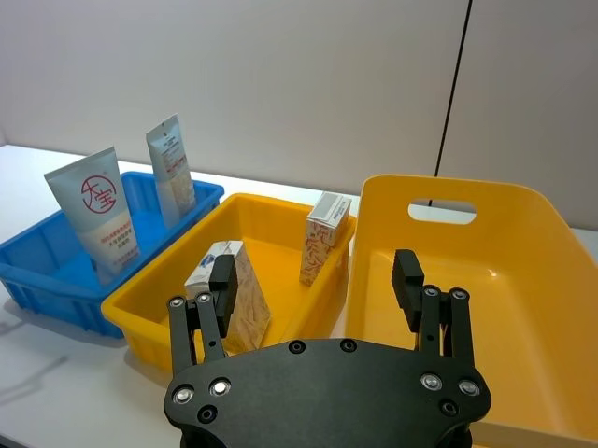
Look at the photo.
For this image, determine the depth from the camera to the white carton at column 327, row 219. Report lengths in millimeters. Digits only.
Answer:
387
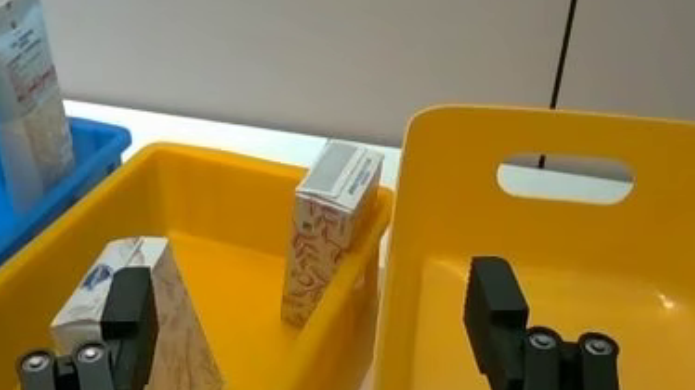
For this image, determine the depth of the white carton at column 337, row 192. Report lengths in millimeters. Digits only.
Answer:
389
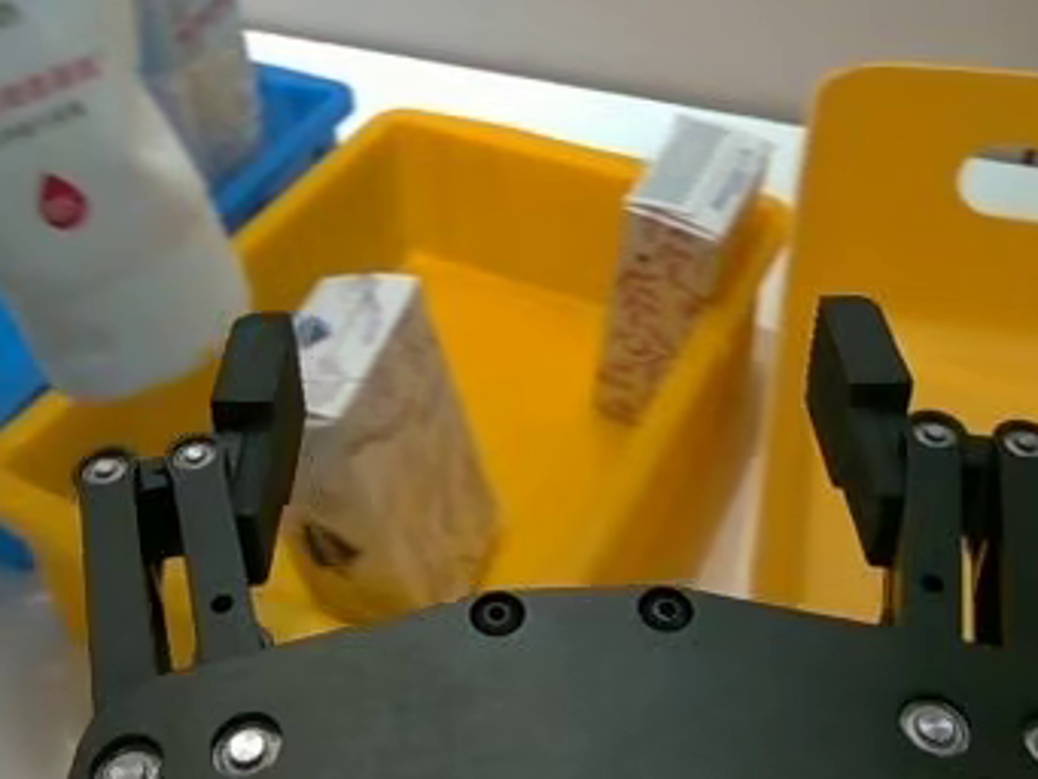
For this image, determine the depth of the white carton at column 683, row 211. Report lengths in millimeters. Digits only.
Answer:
384
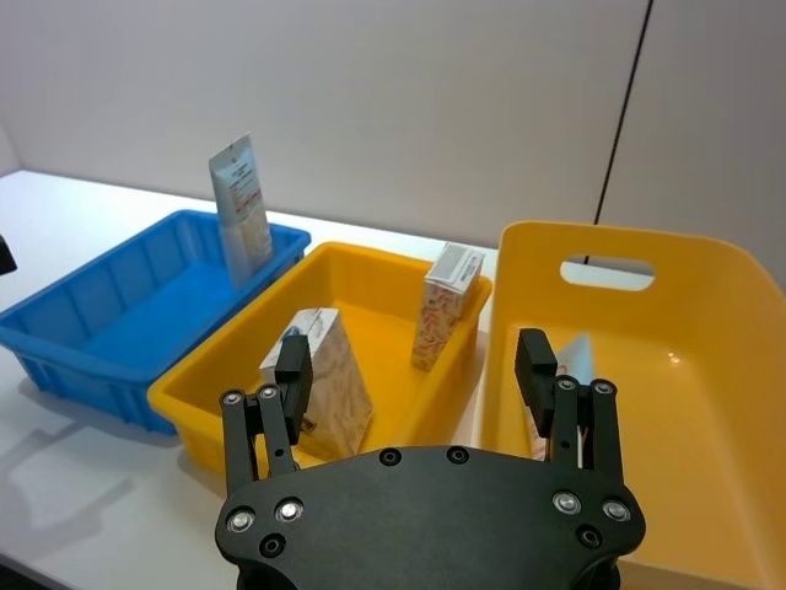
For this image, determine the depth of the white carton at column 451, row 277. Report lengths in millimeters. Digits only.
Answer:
379
